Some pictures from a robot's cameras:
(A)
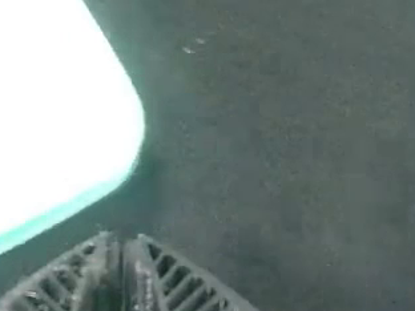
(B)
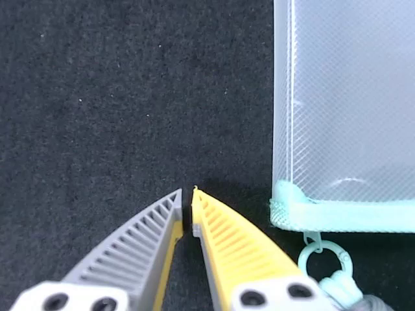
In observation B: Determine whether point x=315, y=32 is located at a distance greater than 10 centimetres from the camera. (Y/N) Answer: Y
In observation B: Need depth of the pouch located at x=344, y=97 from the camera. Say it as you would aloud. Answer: fourteen centimetres
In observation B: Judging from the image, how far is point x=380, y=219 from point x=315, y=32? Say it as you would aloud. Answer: nine centimetres
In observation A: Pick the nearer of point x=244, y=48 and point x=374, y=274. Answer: point x=374, y=274
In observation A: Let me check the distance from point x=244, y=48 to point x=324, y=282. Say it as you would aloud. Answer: nine centimetres
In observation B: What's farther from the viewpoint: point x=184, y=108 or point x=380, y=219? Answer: point x=184, y=108
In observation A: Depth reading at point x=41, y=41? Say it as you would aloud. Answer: twenty-one centimetres
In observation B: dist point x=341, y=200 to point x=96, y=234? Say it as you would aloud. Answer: eleven centimetres
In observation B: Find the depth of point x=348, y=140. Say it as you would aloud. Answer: fourteen centimetres
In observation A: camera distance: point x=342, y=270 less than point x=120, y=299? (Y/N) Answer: N
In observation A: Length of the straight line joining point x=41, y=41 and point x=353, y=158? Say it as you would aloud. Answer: twelve centimetres
